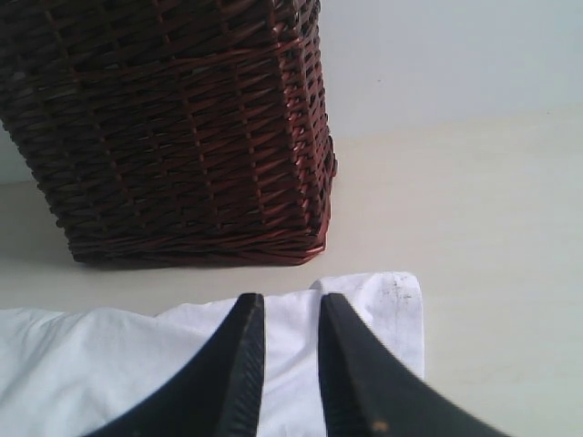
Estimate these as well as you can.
Question: Where's the basket at (167, 120) relative to the claw, left or right?
1) right
2) left
Answer: 2) left

Question: Looking down the gripper's axis, how far ahead of the tips is the basket at (167, 120)?
1) 0.26 meters
2) 0.13 meters
Answer: 1) 0.26 meters

